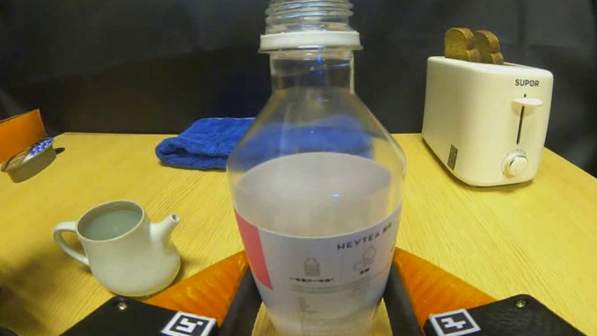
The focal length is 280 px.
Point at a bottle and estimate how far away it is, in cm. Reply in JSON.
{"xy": [315, 163], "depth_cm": 7.5}
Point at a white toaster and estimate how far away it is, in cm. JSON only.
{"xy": [487, 103], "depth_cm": 24.4}
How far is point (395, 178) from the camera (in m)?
0.082
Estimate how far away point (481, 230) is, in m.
0.203
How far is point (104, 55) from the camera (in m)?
0.434
